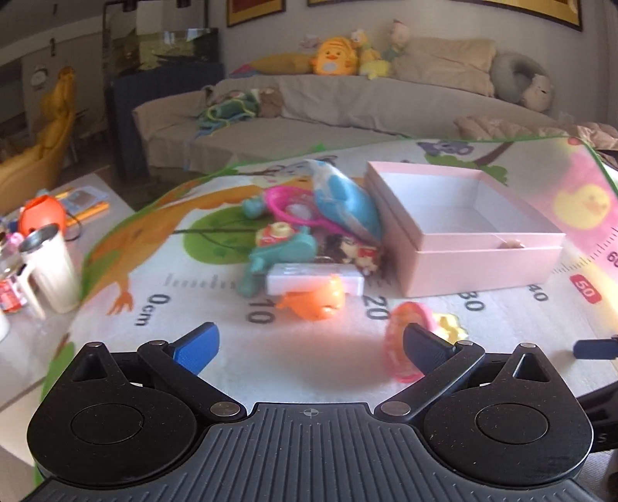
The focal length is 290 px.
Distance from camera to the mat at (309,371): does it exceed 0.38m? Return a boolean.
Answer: false
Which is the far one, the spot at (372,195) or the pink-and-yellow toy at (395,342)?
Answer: spot at (372,195)
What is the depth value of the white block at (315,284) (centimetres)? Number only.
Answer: 21.1
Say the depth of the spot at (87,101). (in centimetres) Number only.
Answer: 245.7
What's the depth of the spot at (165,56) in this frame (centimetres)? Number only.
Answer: 173.7
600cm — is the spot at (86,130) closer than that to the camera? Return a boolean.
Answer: true
